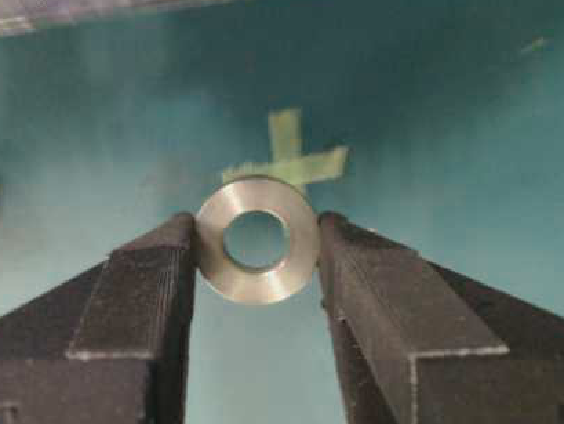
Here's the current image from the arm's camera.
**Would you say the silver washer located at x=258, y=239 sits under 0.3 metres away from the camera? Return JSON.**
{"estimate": true}

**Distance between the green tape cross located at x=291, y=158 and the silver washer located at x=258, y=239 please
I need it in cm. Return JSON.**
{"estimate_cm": 1.8}

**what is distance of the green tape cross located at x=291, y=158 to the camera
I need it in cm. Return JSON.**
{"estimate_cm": 17.6}

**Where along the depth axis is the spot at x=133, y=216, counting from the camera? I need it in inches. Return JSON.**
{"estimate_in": 7.0}

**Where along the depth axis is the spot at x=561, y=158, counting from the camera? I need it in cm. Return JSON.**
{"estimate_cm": 18.0}

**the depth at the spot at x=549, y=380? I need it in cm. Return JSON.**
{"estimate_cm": 8.7}

